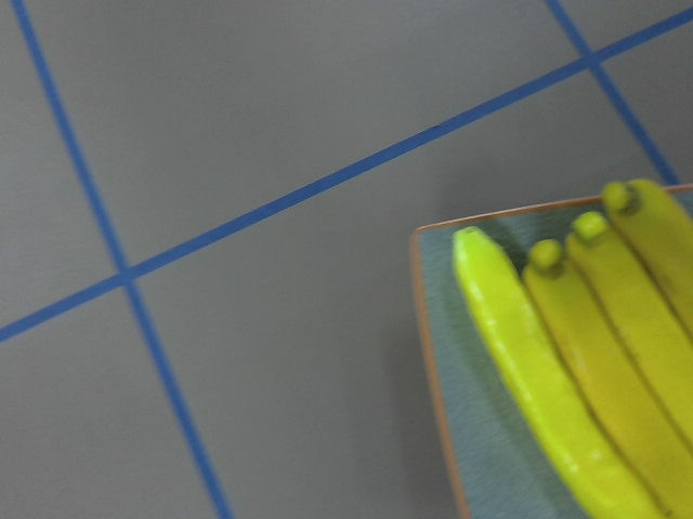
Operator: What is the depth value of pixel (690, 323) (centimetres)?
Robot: around 26.8cm
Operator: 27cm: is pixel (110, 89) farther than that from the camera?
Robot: yep
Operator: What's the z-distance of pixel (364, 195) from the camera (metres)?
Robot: around 0.388m
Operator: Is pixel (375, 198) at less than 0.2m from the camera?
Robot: nope
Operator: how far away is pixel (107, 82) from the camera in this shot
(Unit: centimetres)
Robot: around 41.7cm
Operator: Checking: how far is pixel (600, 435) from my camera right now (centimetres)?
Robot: around 26.8cm
